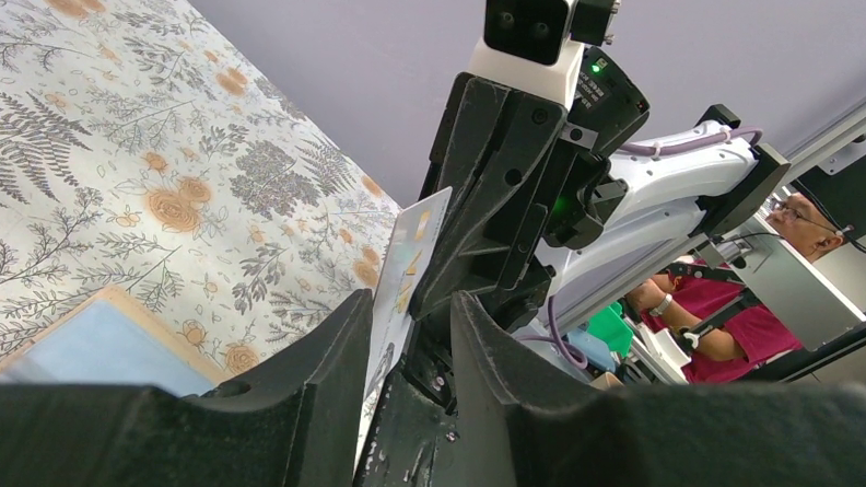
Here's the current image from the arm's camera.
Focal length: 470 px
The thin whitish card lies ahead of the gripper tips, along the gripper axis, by three centimetres.
